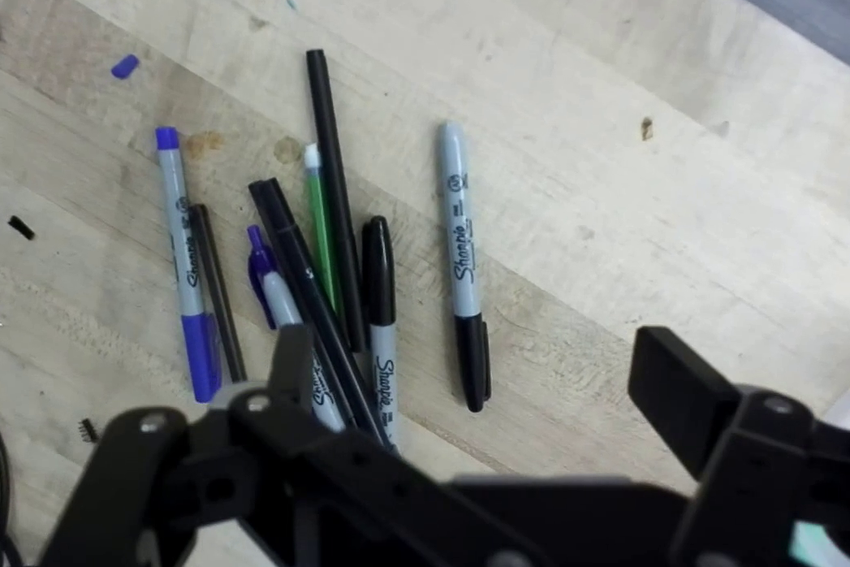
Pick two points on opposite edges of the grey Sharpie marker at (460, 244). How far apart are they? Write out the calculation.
True span ~ 13.4 cm
Endpoints: (446, 122), (480, 410)
Span in pixels = sqrt((480 - 446)**2 + (410 - 122)**2) = 290 px
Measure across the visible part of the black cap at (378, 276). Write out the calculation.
True span ~ 5.0 cm
Endpoints: (376, 216), (380, 325)
Span in pixels = sqrt((380 - 376)**2 + (325 - 216)**2) = 109 px
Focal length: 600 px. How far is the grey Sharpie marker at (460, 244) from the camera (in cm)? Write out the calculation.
Distance from the camera = focal length * true span / span in pixels = 600 * 13.4 / 290 = 27.7 cm
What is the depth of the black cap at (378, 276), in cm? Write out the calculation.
Distance from the camera = focal length * true span / span in pixels = 600 * 5.0 / 109 = 27.5 cm
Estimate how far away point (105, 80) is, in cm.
27.1
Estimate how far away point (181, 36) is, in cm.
26.0
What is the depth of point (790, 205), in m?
0.247
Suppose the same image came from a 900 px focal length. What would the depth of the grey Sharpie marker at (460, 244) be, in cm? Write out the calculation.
Distance from the camera = focal length * true span / span in pixels = 900 * 13.4 / 290 = 41.6 cm
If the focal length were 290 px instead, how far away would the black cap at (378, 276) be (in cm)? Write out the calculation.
Distance from the camera = focal length * true span / span in pixels = 290 * 5.0 / 109 = 13.3 cm
